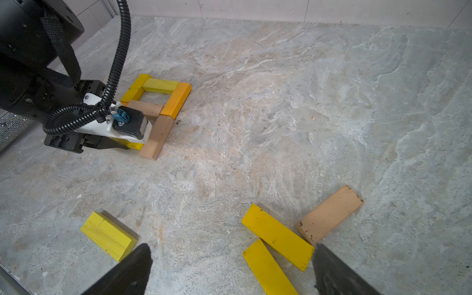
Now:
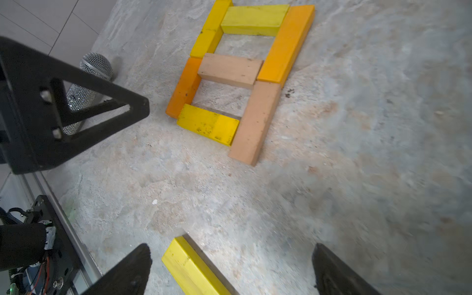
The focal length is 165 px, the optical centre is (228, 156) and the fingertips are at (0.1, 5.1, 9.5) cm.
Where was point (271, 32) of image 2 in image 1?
[170, 92]
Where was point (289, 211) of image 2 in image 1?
[173, 180]
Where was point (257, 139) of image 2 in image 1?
[157, 143]
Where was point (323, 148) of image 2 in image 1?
[192, 146]
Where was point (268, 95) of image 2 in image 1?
[165, 121]
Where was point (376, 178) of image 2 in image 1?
[212, 156]
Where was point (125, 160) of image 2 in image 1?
[53, 171]
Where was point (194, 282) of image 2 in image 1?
[106, 233]
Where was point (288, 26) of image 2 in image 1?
[178, 90]
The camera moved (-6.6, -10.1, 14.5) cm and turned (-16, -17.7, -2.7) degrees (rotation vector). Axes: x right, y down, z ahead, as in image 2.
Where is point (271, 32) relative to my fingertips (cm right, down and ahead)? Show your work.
In image 1: (170, 92)
Lens distortion: small
Without the rotation = (170, 92) rotated by (16, 17.7, 2.7) degrees = (223, 35)
Disparity in x = 223 - 271 = -48 px
Pixels from centre = 223 - 228 = -5 px
Depth = (focal length · move right - pixels from centre · move ahead) / disparity = (165 · (-6.6) - (-5) · 14.5) / (-48) = (-1089 - (-72.5)) / (-48) = -1016.5 / (-48) = 21.2 cm
Right of the camera ≈ 5.5 cm
Down from the camera ≈ -14.9 cm
Offset = (right, down, depth) - fingertips = (5.5, -14.9, 21.2) - (0.1, 5.1, 9.5) = (5.4, -20.0, 11.7) cm
Between the fingers? no
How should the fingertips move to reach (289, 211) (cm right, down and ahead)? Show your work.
In image 1: (173, 180)
Lens distortion: small
Without the rotation = (173, 180) rotated by (16, 17.7, 2.7) degrees = (226, 132)
Disparity in y = 132 - 211 = -79 px
Pixels from centre = 132 - 156 = -24 px
Depth = (focal length · move down - pixels from centre · move ahead) / disparity = (165 · (-10.1) - (-24) · 14.5) / (-79) = (-1666.5 - (-348)) / (-79) = -1318.5 / (-79) = 16.7 cm
Right of the camera ≈ 6.2 cm
Down from the camera ≈ 5.2 cm
Offset = (right, down, depth) - fingertips = (6.2, 5.2, 16.7) - (0.1, 5.1, 9.5) = (6.1, 0.1, 7.2) cm
Between the fingers? no
